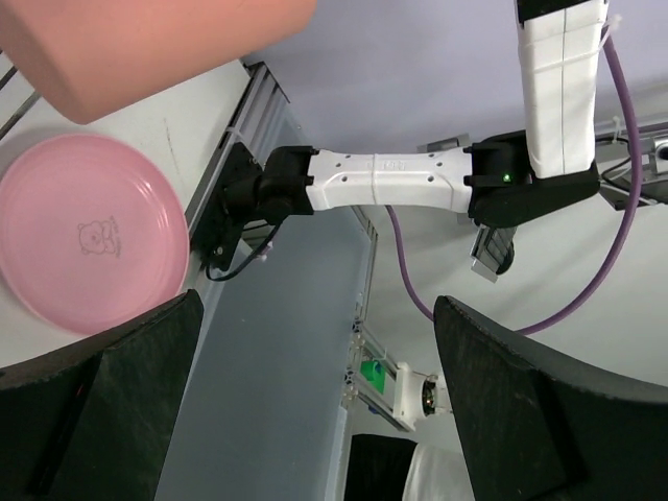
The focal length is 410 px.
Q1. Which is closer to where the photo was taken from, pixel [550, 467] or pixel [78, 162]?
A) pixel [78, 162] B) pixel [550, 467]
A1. B

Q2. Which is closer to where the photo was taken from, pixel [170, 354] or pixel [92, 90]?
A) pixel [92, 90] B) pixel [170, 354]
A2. B

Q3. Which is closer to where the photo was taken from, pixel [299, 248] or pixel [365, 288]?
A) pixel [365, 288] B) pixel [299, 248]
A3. B

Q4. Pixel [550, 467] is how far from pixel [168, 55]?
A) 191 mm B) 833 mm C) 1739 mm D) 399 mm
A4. A

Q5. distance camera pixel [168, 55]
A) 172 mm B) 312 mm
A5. A

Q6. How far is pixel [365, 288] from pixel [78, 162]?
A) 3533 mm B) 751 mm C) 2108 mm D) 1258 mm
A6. B

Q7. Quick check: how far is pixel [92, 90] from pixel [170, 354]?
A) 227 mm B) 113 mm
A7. B

